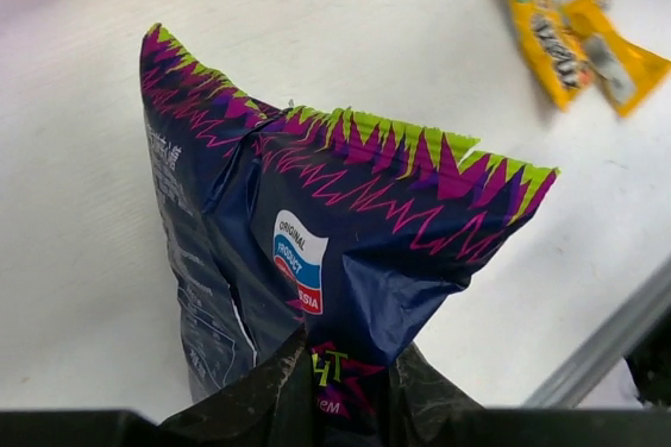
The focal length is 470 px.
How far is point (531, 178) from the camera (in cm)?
10.2
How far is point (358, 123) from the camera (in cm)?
12.6
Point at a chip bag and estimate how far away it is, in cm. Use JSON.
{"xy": [339, 220], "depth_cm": 11.1}
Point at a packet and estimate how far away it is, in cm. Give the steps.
Pixel: (553, 52)
Edges: (526, 57), (569, 32)
Span in pixels = sqrt((569 - 526)**2 + (57 - 32)**2) = 50 px
Actual span ~ 4.7 cm
Depth = focal length * actual span / span in pixels = 470 * 4.7 / 50 = 44.2 cm
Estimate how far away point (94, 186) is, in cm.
28.5
